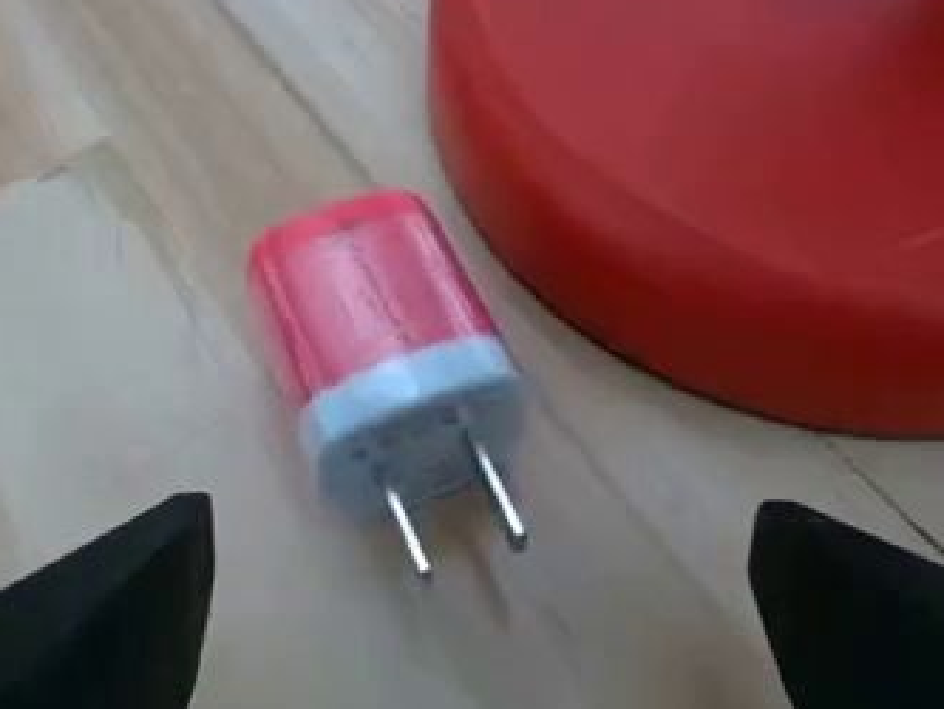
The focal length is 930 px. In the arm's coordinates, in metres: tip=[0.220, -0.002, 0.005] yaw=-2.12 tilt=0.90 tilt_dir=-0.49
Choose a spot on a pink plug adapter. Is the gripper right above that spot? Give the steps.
Pink plug adapter: at (384, 338)
Going straight down, the gripper lands at: (489, 599)
Gap right in the image ≈ -0.011 m
Gap up in the image ≈ 0.022 m
Image right, in the arm's axes = (cos(yaw), sin(yaw)) = (cos(-2.12), sin(-2.12)) = (-0.522, -0.853)
Image up, in the arm's axes = (-sin(yaw), cos(yaw)) = (0.853, -0.522)
Move = gap right × image right + gap up × image up = -0.011 × (-0.522, -0.853) + 0.022 × (0.853, -0.522) = (0.025, -0.002) m
New position = tip + move = (0.220, -0.002) + (0.025, -0.002) = (0.245, -0.004) m
Length of the move = √(0.025² + (-0.002)²) = 0.025 m
Lined up (within 0.02 m)? 0.025 ≥ 0.02, so no
